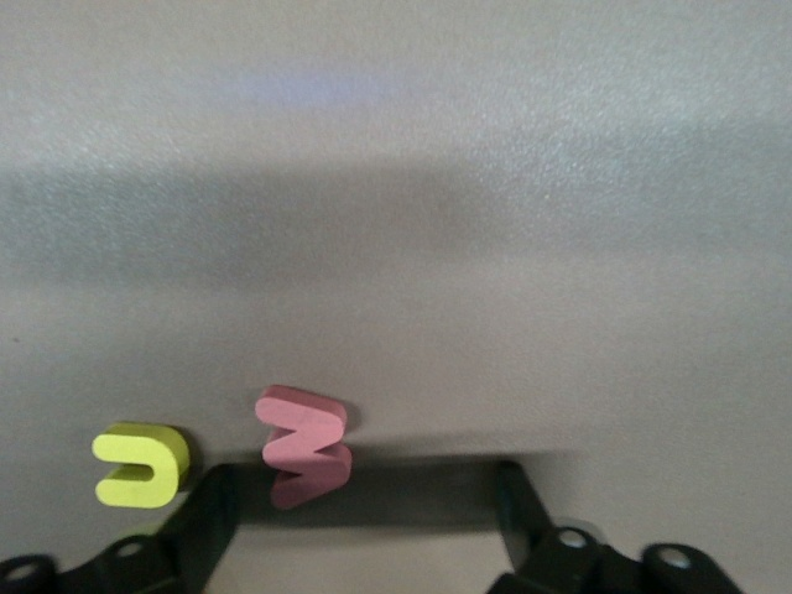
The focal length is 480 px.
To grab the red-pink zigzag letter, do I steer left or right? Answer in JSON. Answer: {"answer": "left"}
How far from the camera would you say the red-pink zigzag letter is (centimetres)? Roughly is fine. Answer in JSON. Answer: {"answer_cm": 14}
